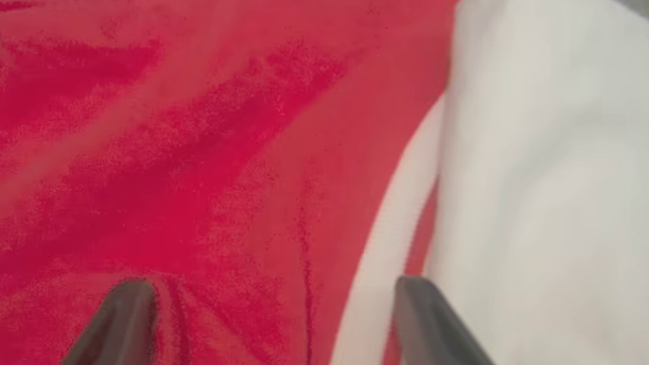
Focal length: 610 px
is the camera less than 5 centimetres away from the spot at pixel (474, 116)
No
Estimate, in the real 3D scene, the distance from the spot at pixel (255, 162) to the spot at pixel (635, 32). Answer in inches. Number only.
3.0
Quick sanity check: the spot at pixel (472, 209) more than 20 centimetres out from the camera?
No
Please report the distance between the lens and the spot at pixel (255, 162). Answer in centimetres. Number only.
12.9
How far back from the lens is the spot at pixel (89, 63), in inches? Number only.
6.0
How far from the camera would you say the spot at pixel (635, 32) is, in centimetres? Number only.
11.9
